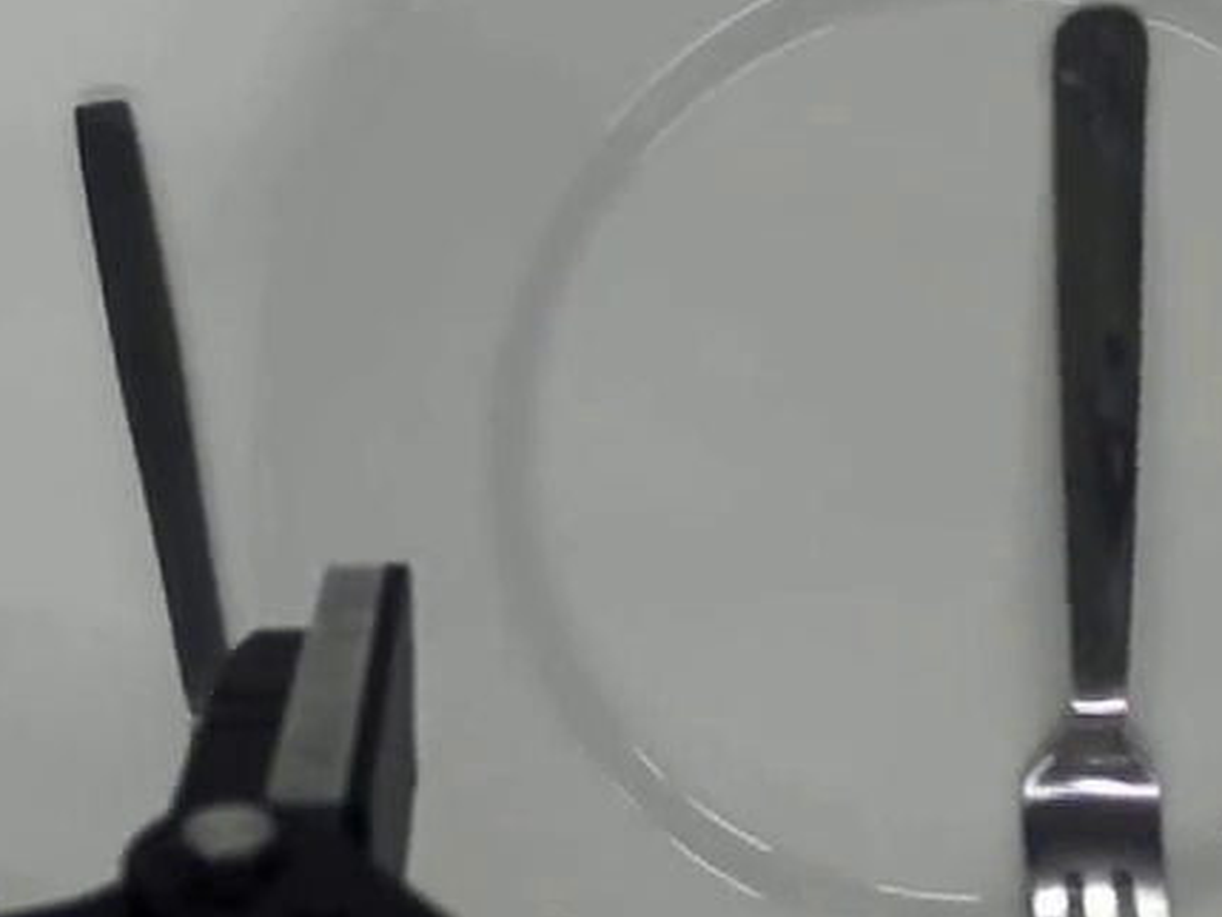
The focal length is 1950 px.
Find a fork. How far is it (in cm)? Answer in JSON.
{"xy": [1092, 787], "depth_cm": 35.1}
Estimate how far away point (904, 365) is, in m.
0.344
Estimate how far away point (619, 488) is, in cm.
34.7
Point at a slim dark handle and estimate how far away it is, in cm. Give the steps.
Location: (1103, 38)
Edge pixels: (1099, 7), (1099, 701)
Size in the image = 701 - 7 = 694 px
Actual size: about 12.2 cm
Depth = focal length * actual size / size in the image = 1950 * 12.2 / 694 = 34.3 cm
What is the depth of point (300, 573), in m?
0.333
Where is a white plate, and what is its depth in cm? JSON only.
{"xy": [659, 195], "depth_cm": 34.0}
